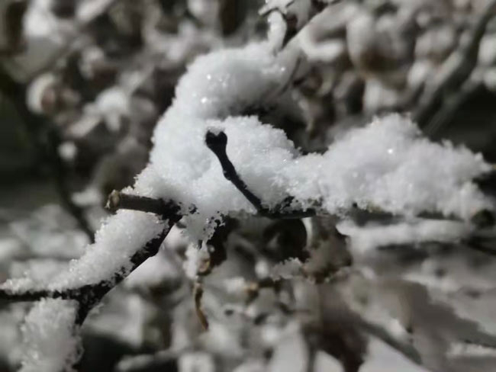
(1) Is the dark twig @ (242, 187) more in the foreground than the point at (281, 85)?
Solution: yes
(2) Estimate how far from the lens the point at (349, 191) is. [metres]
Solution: about 0.266 metres
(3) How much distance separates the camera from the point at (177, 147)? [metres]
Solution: about 0.315 metres
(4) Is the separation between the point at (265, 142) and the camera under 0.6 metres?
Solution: yes
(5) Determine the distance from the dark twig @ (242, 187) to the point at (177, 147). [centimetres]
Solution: about 6.4 centimetres
